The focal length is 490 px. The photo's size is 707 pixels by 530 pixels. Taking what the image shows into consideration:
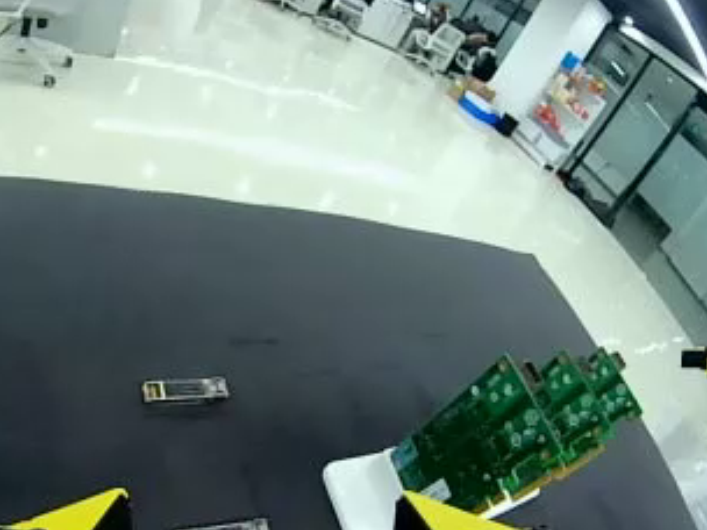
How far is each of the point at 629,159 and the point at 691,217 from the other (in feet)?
3.407

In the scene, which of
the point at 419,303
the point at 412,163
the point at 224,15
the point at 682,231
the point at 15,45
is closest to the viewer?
the point at 419,303

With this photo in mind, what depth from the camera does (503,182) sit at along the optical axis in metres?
4.269

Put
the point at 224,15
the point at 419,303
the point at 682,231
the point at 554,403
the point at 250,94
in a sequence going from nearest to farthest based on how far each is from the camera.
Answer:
1. the point at 554,403
2. the point at 419,303
3. the point at 250,94
4. the point at 224,15
5. the point at 682,231

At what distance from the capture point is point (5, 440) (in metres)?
0.212

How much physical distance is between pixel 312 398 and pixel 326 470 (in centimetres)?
6.3

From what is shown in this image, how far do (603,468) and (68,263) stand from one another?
62.0 cm

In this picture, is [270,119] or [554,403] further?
[270,119]

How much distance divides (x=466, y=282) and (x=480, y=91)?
6.085 metres

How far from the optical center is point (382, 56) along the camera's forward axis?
596.3 cm

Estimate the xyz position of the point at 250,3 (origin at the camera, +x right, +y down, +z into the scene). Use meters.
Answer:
(-1.097, -3.135, 5.133)

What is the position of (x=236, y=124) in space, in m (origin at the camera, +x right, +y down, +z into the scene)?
(-0.620, -0.782, 2.557)

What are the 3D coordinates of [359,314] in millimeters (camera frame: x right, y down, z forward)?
(6, 48, 471)

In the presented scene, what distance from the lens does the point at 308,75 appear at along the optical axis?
151.27 inches

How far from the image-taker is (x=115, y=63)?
2.499m

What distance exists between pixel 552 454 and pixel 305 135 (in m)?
2.823

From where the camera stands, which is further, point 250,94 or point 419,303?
point 250,94

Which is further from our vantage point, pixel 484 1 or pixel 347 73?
pixel 484 1

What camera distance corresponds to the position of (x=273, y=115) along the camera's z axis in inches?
113.98

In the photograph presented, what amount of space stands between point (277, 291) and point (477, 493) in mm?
253

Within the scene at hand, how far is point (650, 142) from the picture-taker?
4997 mm

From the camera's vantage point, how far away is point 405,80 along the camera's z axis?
5523 millimetres

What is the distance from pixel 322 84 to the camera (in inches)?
150.61
